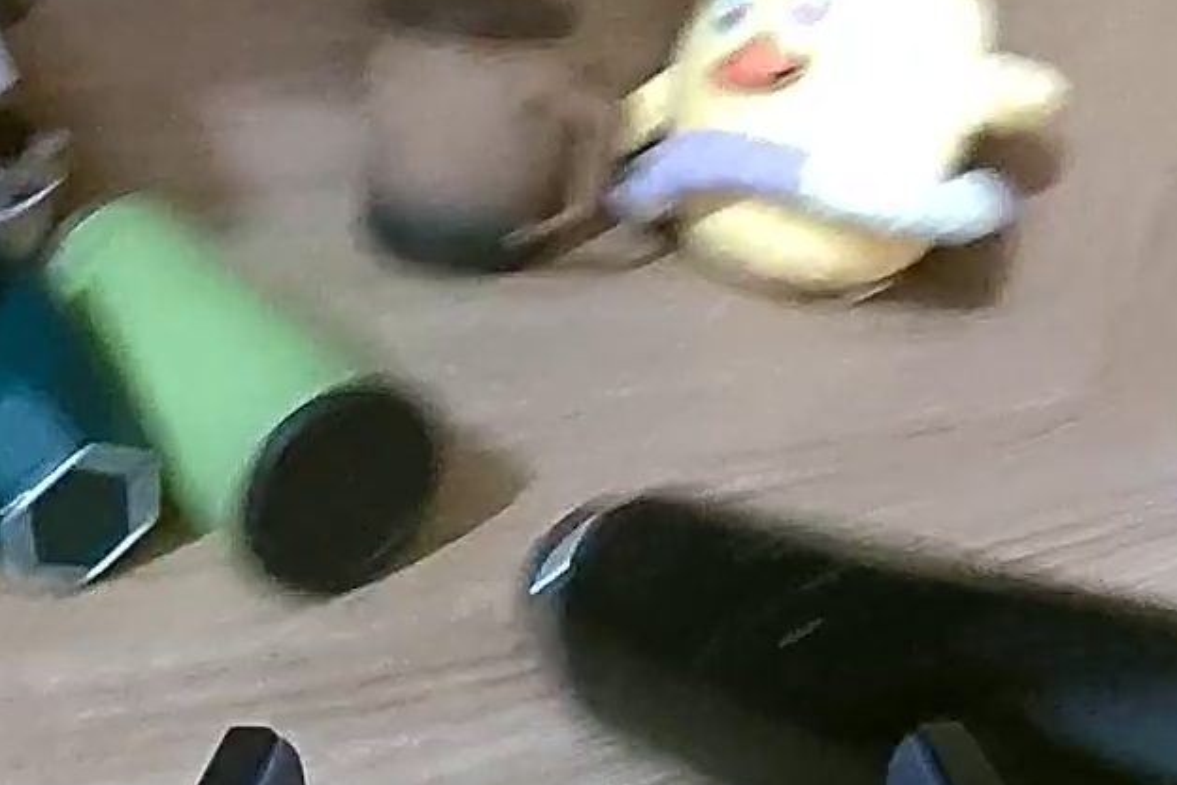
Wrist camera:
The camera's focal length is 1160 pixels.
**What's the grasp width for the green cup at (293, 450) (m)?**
roughly 0.058m

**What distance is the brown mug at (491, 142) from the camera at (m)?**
Roughly 0.459m from the viewpoint.

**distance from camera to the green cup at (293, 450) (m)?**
The depth is 0.284m.

